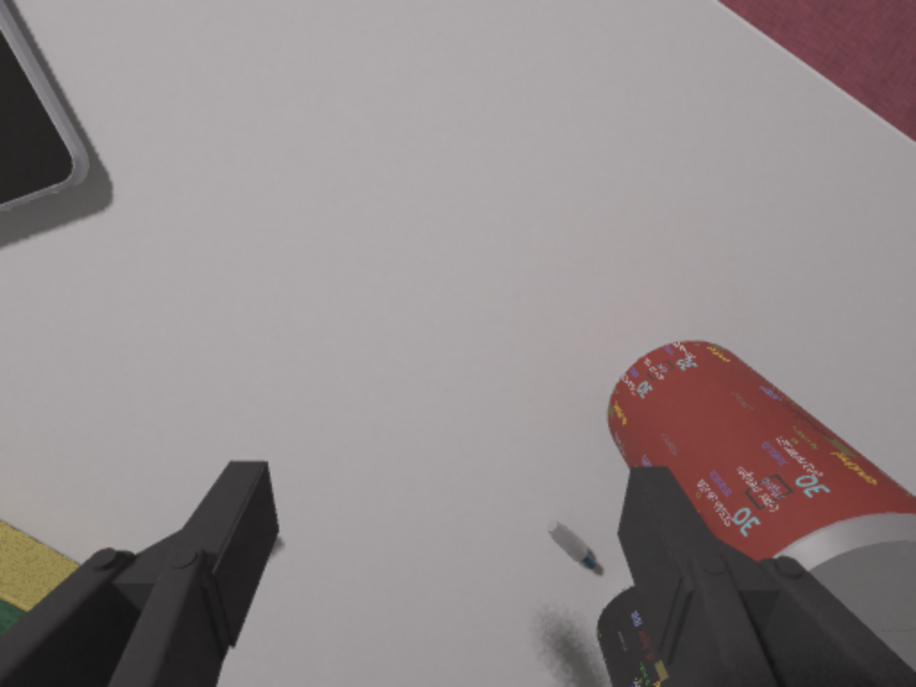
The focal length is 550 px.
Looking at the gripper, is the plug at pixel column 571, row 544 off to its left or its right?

Right.

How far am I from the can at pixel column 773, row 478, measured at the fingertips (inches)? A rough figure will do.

Around 4 inches.

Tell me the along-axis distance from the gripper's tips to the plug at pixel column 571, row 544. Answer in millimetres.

Around 89 millimetres.

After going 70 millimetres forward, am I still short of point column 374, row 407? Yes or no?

Yes.

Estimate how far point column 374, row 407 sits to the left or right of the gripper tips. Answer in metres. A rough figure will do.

0.04 metres to the left.

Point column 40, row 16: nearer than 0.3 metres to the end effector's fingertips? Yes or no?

Yes.

